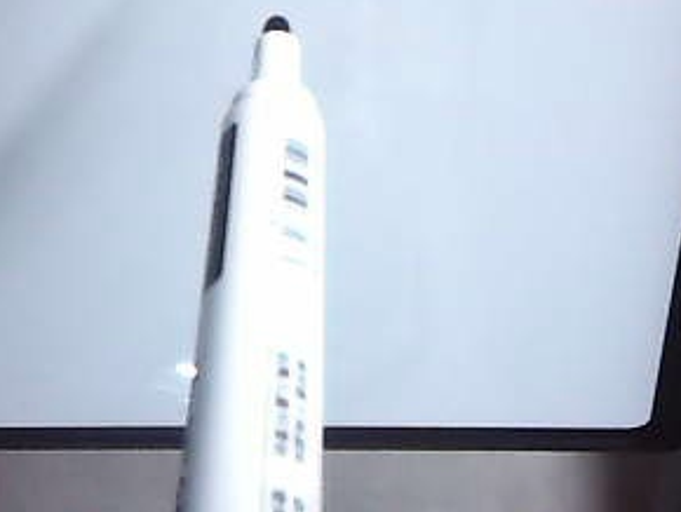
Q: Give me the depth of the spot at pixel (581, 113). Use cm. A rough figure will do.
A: 36 centimetres.
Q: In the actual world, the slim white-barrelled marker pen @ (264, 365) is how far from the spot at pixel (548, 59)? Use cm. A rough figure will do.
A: 26 centimetres.
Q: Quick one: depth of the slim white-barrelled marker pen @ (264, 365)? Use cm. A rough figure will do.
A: 12 centimetres.
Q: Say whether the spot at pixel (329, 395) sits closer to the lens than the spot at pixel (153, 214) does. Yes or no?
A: No.
